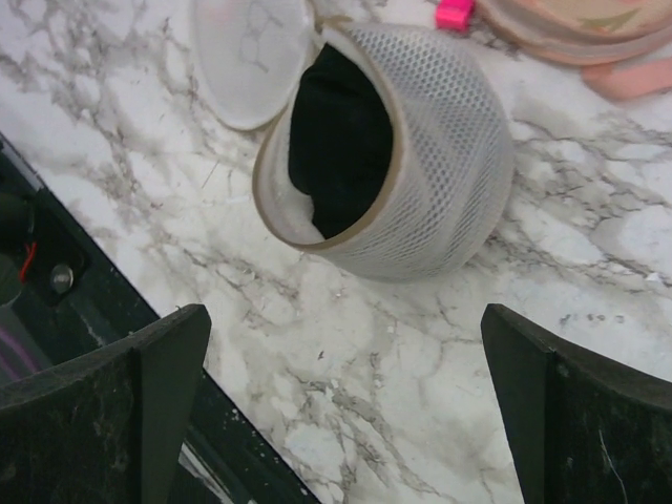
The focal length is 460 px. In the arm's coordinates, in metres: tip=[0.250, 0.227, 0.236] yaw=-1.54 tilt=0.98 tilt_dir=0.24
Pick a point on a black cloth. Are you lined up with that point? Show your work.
Black cloth: at (342, 131)
Where the gripper would land if lowered straight down: (435, 297)
Gap right in the image ≈ -0.038 m
Gap up in the image ≈ 0.101 m
Image right, in the arm's axes = (cos(yaw), sin(yaw)) = (cos(-1.54), sin(-1.54)) = (0.031, -1.000)
Image up, in the arm's axes = (-sin(yaw), cos(yaw)) = (1.000, 0.031)
Move = gap right · image right + gap up · image up = -0.038 · (0.031, -1.000) + 0.101 · (1.000, 0.031) = (0.100, 0.041) m
Target = tip + move = (0.250, 0.227) + (0.100, 0.041) = (0.350, 0.268) m
Distance to move = √(0.100² + 0.041²) = 0.108 m
Lined up (within 0.02 m)? 0.108 ≥ 0.02, so no
